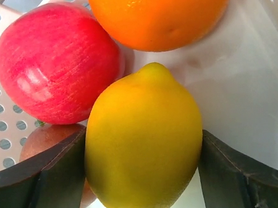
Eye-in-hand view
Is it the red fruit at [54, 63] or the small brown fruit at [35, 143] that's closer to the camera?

red fruit

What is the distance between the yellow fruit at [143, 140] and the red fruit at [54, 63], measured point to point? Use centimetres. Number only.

7.0

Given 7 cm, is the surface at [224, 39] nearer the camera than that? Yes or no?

No.

